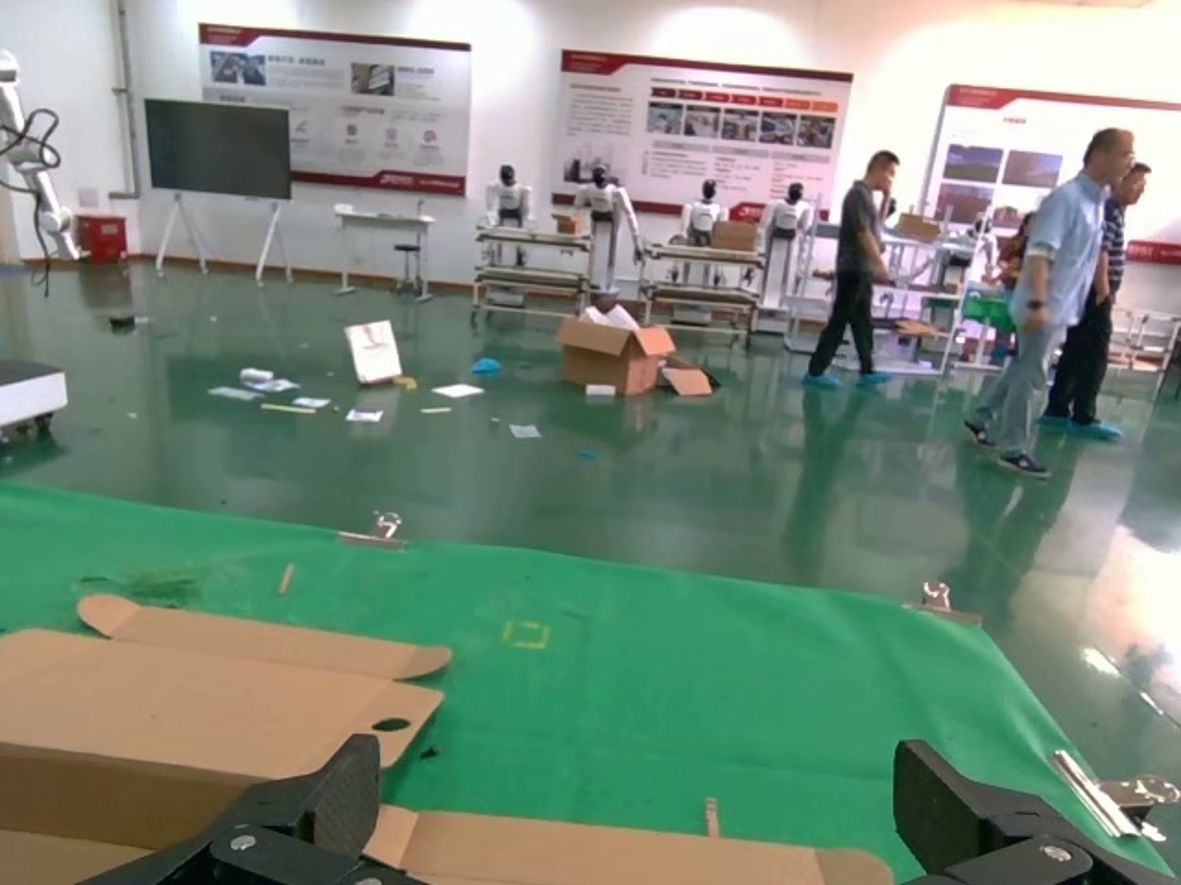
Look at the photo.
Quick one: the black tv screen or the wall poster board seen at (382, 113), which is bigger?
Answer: The wall poster board.
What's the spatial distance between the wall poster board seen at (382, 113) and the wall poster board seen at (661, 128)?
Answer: Roughly 2078mm in a straight line.
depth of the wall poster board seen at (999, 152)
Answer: About 4618mm from the camera.
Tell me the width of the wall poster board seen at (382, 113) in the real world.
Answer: 1033mm wide.
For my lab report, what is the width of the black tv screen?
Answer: It's about 644mm across.
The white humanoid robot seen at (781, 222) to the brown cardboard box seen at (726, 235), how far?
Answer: Around 404mm, point to point.
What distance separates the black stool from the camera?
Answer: Looks like 5816mm.
